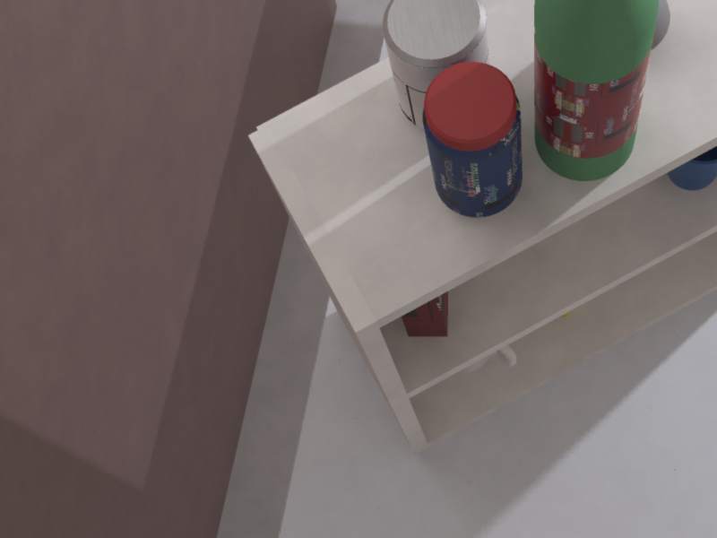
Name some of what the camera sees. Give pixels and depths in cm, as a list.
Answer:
- can [431,44]: 81.9 cm

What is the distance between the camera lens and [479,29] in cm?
81.9

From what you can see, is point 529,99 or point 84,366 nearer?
point 529,99

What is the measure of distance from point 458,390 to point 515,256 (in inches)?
9.59

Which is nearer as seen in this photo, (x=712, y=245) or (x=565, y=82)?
(x=565, y=82)

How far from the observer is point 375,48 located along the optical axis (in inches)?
87.62

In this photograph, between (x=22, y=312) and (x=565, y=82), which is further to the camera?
(x=22, y=312)

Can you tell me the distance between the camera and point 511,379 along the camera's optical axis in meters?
1.294

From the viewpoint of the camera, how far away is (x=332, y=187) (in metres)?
0.914

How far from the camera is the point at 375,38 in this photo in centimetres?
223.4

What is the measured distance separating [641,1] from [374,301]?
0.987 feet

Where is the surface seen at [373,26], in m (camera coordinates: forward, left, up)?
(2.243, -0.028, 0.466)

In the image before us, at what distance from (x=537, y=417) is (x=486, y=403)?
0.196ft

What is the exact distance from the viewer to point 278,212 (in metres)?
2.052

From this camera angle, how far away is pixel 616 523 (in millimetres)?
1243

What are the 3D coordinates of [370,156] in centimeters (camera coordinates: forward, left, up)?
(91.9, -1.0, 8.9)

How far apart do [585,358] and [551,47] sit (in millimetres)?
627

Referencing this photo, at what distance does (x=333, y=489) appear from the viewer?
1.298m
